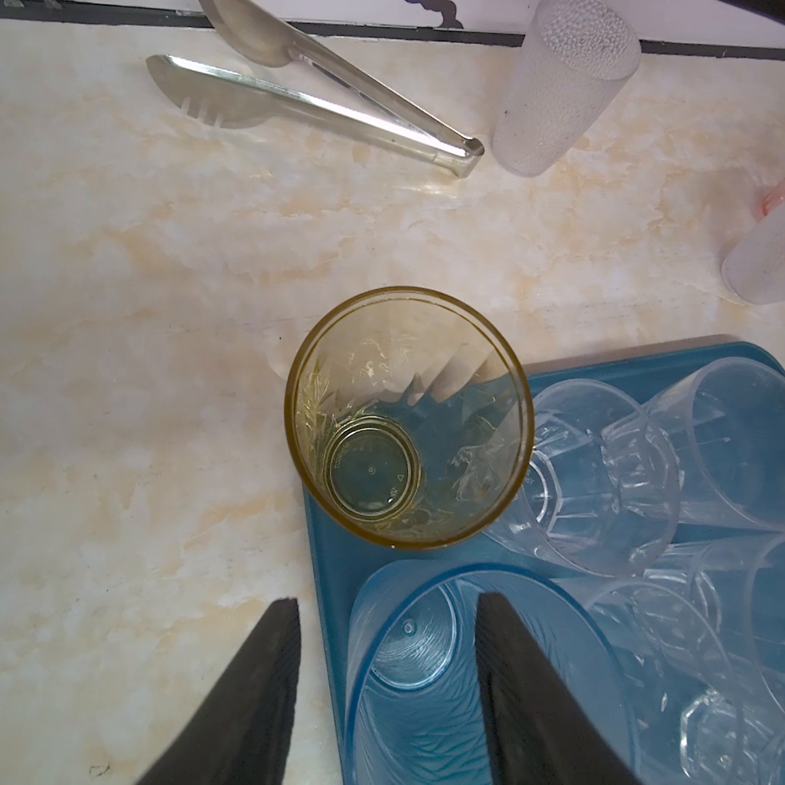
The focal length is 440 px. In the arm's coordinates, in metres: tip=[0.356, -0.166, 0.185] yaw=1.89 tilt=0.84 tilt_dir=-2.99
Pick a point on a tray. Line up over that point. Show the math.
Tray: pixel (327, 564)
Spot straight below the gripper: (330, 579)
Gap right in the image ≈ -0.002 m
Gap up in the image ≈ 0.007 m
Image right, in the arm's axes = (cos(yaw), sin(yaw)) = (cos(1.89), sin(1.89)) = (-0.314, 0.949)
Image up, in the arm's axes = (-sin(yaw), cos(yaw)) = (-0.949, -0.314)
Move = gap right × image right + gap up × image up = -0.002 × (-0.314, 0.949) + 0.007 × (-0.949, -0.314) = (-0.006, -0.004) m
Target = tip + move = (0.356, -0.166) + (-0.006, -0.004) = (0.350, -0.170) m
Length of the move = √((-0.006)² + (-0.004)²) = 0.007 m
Lined up before the move (within 0.02 m)? 0.007 < 0.02, so yes
